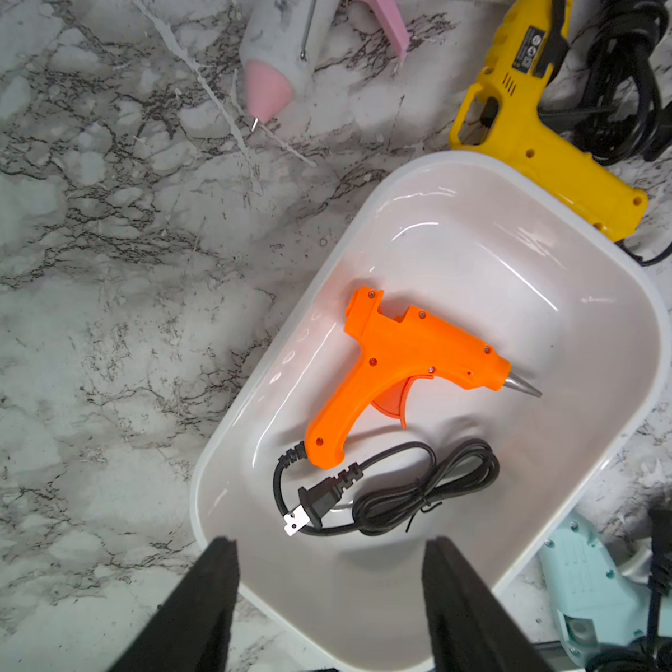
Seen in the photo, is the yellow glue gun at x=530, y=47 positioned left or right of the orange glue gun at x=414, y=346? right
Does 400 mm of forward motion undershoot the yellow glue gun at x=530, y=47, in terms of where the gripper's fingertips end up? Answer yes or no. No
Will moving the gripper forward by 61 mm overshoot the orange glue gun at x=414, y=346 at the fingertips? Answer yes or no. No
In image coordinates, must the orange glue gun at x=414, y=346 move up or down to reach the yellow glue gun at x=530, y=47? up
